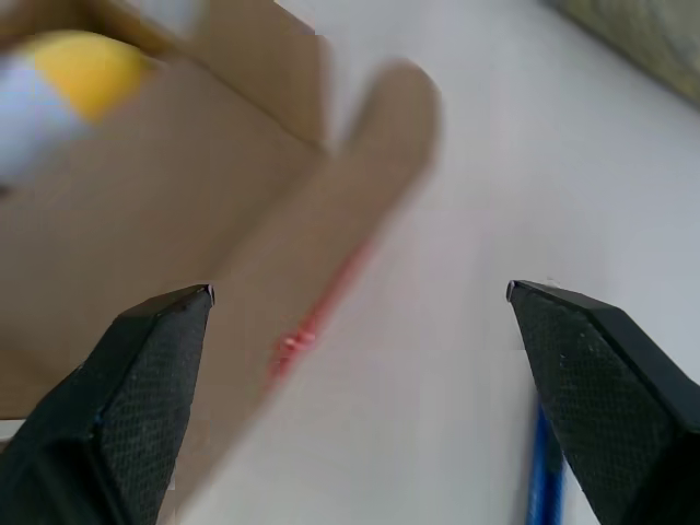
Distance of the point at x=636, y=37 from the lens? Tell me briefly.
11.3 in, roughly.
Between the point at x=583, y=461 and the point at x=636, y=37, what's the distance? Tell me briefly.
Close to 12.8 in.
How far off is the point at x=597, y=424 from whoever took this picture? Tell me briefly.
About 2.7 in.
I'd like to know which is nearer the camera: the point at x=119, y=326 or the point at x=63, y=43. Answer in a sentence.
I'd say the point at x=119, y=326.
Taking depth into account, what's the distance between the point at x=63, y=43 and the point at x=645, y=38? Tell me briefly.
Roughly 14.1 in.
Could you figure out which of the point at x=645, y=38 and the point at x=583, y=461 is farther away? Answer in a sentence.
I think the point at x=645, y=38.
